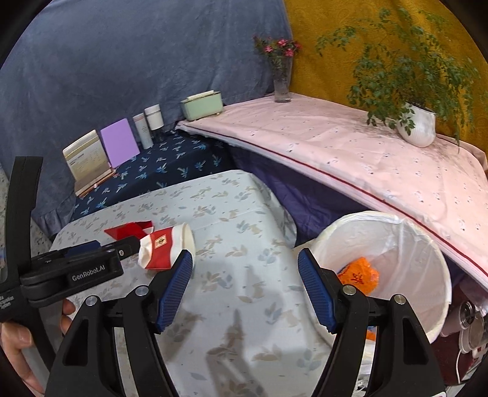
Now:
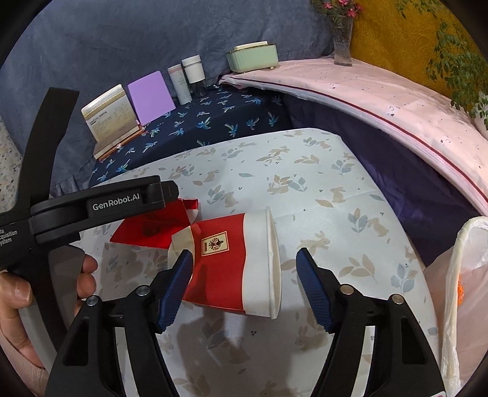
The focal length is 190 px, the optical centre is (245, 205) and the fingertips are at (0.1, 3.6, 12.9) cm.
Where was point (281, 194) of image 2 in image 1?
[200, 216]
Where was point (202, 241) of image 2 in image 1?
[155, 241]
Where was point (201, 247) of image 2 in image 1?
[155, 244]
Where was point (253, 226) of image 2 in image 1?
[175, 231]
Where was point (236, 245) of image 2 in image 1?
[169, 240]
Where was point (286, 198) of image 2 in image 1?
[202, 219]
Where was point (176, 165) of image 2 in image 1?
[142, 203]
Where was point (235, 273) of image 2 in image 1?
[167, 252]
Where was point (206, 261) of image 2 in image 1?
[157, 250]
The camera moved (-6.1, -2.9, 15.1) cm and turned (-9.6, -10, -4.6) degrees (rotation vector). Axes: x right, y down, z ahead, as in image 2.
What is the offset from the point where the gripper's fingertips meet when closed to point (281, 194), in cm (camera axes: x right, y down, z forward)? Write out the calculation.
Same point in image 1: (200, 216)
Lens distortion: small
With the camera's turn undone = (200, 216) rotated by (9.6, 10, 4.6) degrees = (234, 182)
Disparity in x = 234 - 281 = -47 px
Pixels from centre = 234 - 245 = -11 px
Depth = (focal length × move right - pixels from centre × move ahead) / disparity = (190 × (-6.1) - (-11) × 15.1) / (-47) = (-1159 - (-166.1)) / (-47) = -992.9 / (-47) = 21.1 cm
Right of the camera = (x - centre x) × depth / focal length = (281 - 245) × 21.1 / 190 = 4.0 cm
Down from the camera = (y - centre y) × depth / focal length = (194 - 205) × 21.1 / 190 = -1.2 cm
From the fingertips = (right, down, depth) - fingertips = (4.0, -1.2, 21.1) - (0.1, 3.6, 12.9) = (3.9, -4.8, 8.2) cm
Would the fingertips close on that exact spot? no
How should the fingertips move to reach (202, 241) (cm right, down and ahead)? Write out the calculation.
Same point in image 1: (155, 241)
Lens distortion: too large to triangulate
Estimated depth ≈ 14.6 cm
Right of the camera ≈ -3.4 cm
Down from the camera ≈ 2.9 cm
From the fingertips = (right, down, depth) - fingertips = (-3.4, 2.9, 14.6) - (0.1, 3.6, 12.9) = (-3.5, -0.7, 1.7) cm
Would the fingertips close on that exact spot? no
